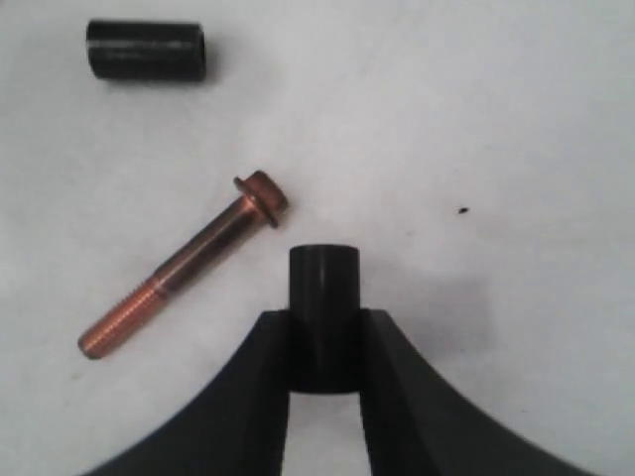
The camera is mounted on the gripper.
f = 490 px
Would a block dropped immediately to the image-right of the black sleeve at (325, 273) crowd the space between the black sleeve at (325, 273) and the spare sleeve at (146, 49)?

No.

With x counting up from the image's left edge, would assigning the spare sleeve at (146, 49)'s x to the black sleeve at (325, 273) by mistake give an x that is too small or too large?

Too small.

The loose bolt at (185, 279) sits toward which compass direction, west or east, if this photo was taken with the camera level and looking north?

West.

